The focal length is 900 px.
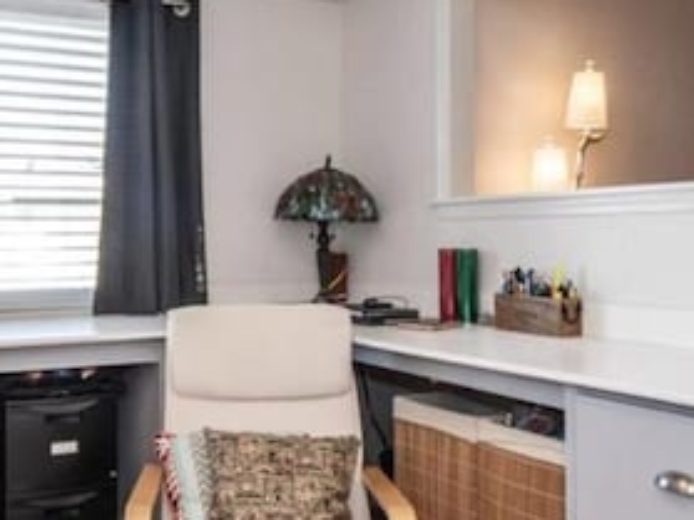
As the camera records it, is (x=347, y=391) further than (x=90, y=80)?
No

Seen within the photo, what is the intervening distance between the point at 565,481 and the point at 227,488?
0.79 m

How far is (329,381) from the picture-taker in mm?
2510

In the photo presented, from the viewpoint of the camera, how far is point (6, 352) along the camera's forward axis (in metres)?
2.72

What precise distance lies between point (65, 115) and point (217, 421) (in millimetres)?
1565

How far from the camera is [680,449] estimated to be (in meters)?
1.80

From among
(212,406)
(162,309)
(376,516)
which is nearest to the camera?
(212,406)

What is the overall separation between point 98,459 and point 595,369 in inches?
65.0

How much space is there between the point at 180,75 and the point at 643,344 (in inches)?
78.4

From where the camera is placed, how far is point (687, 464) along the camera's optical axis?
1.79 m

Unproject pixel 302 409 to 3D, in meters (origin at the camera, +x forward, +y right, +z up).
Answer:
(2.49, -0.12, -0.41)

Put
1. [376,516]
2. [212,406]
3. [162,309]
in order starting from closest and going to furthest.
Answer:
[212,406] → [376,516] → [162,309]

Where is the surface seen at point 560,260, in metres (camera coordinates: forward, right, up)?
(2.87, 0.67, 0.00)

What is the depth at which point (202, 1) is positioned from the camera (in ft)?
11.8

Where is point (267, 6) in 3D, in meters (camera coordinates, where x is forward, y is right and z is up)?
(3.75, -0.34, 1.07)

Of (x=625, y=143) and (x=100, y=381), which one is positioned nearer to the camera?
(x=100, y=381)

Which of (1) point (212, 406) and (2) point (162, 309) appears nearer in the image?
(1) point (212, 406)

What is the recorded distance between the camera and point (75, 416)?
2864 millimetres

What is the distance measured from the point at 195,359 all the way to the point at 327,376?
0.36m

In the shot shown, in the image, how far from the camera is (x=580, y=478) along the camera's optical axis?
2.04m

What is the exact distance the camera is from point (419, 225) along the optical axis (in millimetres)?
3483

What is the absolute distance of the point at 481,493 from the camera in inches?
93.2

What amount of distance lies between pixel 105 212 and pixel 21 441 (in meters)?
0.93
